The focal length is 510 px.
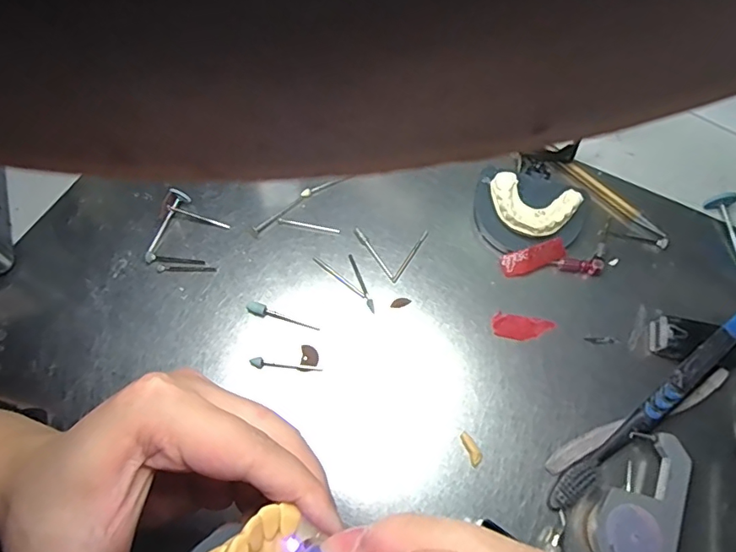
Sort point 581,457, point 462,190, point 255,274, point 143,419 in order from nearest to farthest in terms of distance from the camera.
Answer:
point 143,419
point 581,457
point 255,274
point 462,190

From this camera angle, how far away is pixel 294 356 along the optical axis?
0.312 m

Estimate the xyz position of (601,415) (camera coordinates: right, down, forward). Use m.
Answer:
(0.133, 0.080, 0.306)

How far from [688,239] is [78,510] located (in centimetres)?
37.7

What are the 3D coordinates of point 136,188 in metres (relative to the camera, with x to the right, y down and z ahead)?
(-0.166, -0.063, 0.357)

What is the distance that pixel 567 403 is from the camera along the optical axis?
309 millimetres

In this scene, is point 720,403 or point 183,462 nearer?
point 183,462

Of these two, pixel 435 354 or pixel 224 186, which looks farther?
pixel 224 186

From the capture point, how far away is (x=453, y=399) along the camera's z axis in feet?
1.011

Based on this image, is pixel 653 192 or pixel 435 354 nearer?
pixel 435 354

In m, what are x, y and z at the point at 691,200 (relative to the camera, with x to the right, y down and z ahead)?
(0.222, -0.052, 0.373)

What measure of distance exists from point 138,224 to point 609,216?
0.320 metres

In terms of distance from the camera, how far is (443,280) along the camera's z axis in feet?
1.106

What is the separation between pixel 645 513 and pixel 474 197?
20.9cm

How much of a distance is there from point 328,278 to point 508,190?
0.425ft

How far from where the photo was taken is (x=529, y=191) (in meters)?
0.353

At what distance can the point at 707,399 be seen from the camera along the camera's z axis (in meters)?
0.311

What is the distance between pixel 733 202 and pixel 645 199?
0.176ft

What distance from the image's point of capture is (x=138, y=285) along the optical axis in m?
0.327

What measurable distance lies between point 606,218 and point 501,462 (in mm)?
178

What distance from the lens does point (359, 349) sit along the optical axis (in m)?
0.319

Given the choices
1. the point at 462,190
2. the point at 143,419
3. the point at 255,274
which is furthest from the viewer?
the point at 462,190

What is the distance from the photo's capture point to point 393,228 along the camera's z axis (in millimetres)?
354
